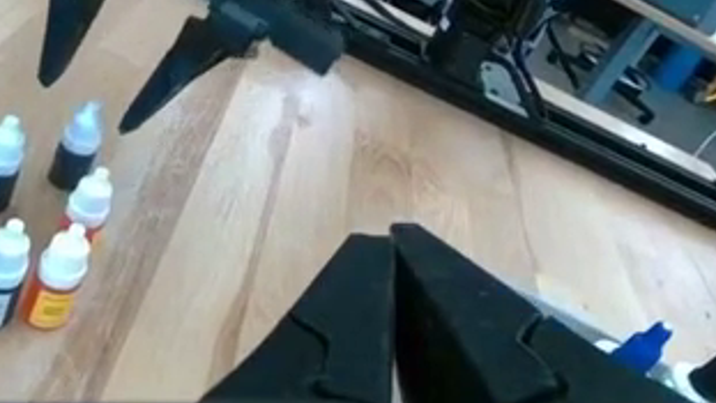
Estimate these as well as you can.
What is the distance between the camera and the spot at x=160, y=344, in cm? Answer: It's roughly 32.2 cm from the lens.
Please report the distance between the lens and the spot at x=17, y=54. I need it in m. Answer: It's about 0.427 m away.
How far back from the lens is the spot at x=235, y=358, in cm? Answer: The depth is 33.7 cm.
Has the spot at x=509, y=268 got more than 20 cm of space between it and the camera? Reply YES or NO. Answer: YES
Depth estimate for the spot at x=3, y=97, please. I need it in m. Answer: Somewhere near 0.391 m.
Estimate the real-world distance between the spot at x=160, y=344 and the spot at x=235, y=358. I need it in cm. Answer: Estimated: 3.5 cm.
